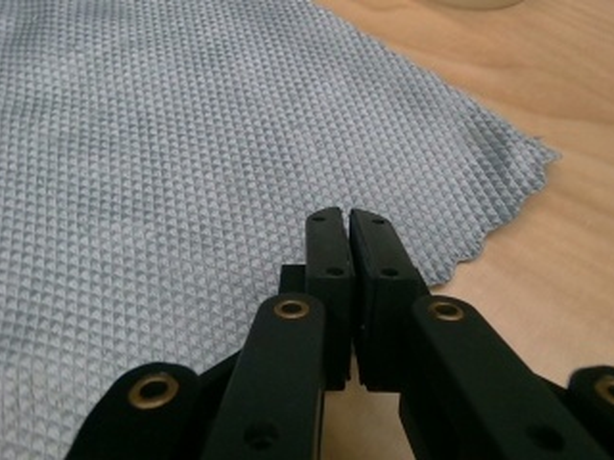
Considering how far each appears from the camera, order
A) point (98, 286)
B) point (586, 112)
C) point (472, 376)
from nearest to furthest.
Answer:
point (472, 376) → point (98, 286) → point (586, 112)

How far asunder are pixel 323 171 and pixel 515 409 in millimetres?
94

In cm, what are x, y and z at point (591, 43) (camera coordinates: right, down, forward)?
(11.3, -7.4, 16.4)

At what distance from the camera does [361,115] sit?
14.3cm

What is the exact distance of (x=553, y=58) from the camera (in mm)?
159

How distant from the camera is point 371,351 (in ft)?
0.257

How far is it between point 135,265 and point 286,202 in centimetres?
4.5

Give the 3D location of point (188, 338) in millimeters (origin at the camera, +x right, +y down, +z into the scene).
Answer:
(-26, 24, 92)

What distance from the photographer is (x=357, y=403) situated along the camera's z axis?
105mm

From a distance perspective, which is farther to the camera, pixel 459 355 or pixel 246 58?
pixel 246 58

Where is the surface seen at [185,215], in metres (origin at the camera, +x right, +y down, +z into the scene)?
(-0.032, -0.004, 0.110)

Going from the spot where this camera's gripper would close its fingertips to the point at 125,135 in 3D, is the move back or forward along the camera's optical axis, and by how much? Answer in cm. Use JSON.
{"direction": "forward", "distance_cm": 2.7}

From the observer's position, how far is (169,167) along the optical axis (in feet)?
0.437

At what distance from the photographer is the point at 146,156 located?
0.445ft

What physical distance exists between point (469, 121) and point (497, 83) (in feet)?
0.080

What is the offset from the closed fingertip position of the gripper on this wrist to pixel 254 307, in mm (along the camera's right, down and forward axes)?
(-22, 11, -18)

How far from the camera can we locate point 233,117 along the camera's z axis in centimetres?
14.3

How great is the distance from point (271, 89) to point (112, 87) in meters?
0.057

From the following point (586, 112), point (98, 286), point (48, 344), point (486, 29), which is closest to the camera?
point (48, 344)

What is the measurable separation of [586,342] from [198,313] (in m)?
0.098

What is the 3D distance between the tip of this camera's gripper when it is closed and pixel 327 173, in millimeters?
32

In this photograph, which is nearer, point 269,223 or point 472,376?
point 472,376

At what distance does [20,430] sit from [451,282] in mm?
107

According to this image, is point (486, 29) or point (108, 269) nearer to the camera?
point (108, 269)

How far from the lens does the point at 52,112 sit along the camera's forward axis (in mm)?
145

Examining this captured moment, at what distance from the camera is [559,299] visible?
0.112 metres

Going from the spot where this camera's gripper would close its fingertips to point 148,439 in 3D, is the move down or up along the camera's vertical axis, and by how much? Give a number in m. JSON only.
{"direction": "down", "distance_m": 0.019}
